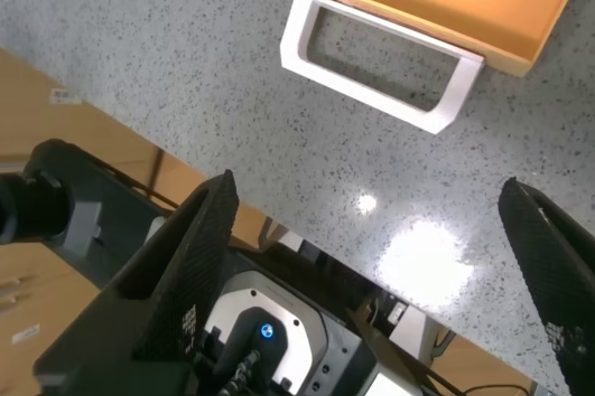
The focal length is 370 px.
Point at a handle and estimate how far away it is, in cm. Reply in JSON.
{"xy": [434, 119], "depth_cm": 25.3}
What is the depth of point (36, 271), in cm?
112.2
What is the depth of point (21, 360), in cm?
123.0
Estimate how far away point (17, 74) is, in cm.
82.4
